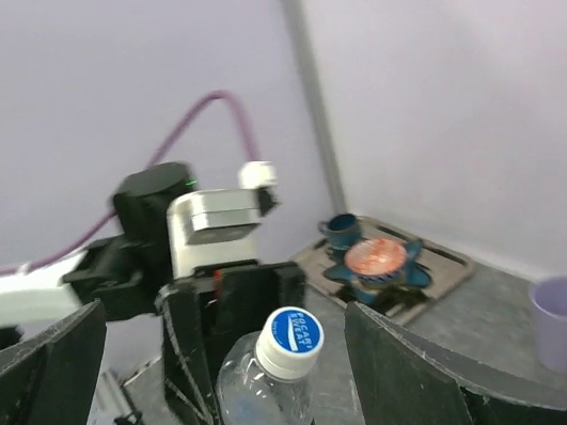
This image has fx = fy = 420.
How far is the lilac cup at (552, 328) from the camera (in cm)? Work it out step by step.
Physical size ≈ 13.7 cm
Endpoints: (552, 278), (552, 370)
Size in the image = 370 - 278 = 92 px
Distance = focal length * physical size / size in the image = 420 * 13.7 / 92 = 62.5 cm
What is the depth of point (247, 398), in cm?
22.6
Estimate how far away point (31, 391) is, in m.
0.092
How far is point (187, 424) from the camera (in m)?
0.287
